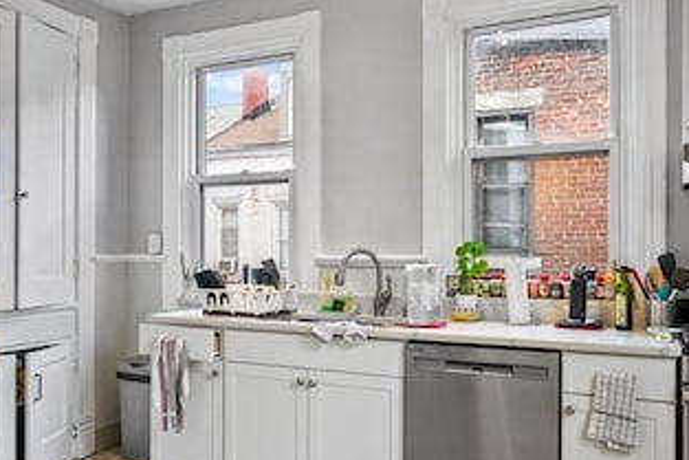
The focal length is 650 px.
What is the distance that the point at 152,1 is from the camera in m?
4.05

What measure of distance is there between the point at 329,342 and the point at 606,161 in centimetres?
154

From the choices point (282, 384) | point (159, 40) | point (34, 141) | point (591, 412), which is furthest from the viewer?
point (159, 40)

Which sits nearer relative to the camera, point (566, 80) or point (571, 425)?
point (571, 425)

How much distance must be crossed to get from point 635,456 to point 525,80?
183 cm

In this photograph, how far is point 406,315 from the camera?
3.17m

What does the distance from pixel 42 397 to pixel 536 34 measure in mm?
3198

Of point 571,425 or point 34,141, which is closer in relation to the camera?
point 571,425

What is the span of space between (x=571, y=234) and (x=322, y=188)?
4.35 feet

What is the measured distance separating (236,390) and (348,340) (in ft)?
2.15

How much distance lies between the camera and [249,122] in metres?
3.98

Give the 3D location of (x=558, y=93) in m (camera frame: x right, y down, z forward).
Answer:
(1.03, -0.65, 3.20)

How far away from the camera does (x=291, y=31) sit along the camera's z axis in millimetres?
3711

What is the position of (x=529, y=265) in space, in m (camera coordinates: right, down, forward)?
(0.84, 0.17, 2.97)

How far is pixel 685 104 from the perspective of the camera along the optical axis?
8.26 feet

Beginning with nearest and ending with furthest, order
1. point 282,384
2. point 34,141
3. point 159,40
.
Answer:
point 282,384 → point 34,141 → point 159,40

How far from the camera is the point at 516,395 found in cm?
245

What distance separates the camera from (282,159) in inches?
151

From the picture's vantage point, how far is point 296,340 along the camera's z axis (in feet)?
9.49

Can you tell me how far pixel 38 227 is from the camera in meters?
3.54

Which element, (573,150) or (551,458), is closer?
(551,458)

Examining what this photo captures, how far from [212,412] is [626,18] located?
2651 millimetres

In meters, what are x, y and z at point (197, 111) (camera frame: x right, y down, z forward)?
(-0.94, -0.75, 4.14)
